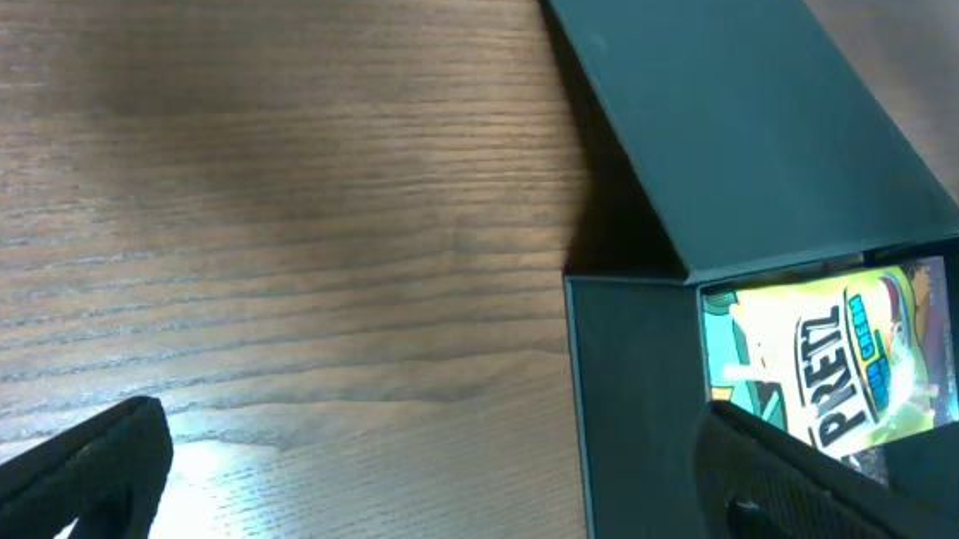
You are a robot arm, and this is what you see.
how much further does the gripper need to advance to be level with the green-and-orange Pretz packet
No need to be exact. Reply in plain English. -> Moving straight along its axis, the tool tip reaches the level of the green-and-orange Pretz packet after 12 centimetres.
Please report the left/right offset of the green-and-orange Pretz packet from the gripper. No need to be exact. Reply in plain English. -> The sideways correction needed to align the end effector with the green-and-orange Pretz packet is 17 centimetres to the right.
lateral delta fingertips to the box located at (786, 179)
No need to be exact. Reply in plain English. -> For the fingers to line up with the box, the hand should shift 16 centimetres to the right.
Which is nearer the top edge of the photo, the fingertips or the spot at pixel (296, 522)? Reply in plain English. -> The fingertips are nearer the top of the photo than the spot at pixel (296, 522).
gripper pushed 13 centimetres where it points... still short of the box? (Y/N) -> Y
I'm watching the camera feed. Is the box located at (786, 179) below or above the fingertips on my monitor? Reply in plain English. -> The box located at (786, 179) appears above the fingertips in the picture.
